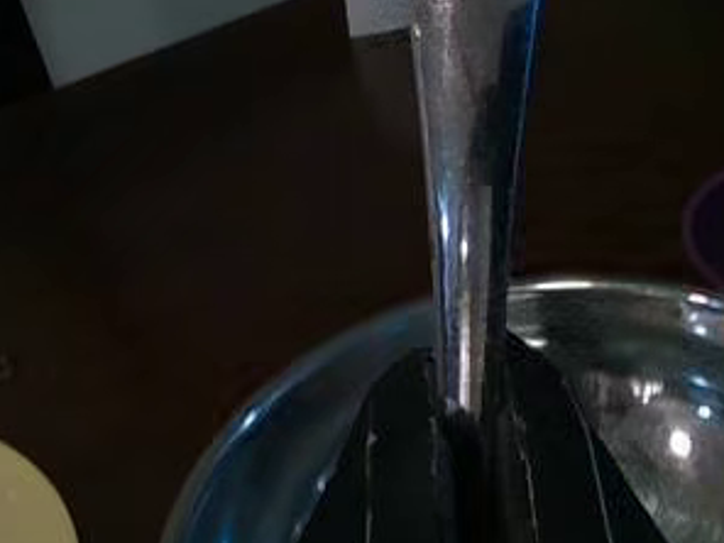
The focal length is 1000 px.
I need the actual distance from the point at x=72, y=294 to the point at x=233, y=319, not the on-screen one. -> 7.8 centimeters
the point at x=517, y=74 vs the point at x=72, y=294, which is further away -> the point at x=72, y=294
Give the depth of the point at x=558, y=534 relative to the camera. -> 7.4 centimeters
Guess how far the point at x=233, y=319 is from the lens. -> 37.8 centimeters
In this picture, how far from the camera is the point at x=436, y=133? -> 8.9 centimeters
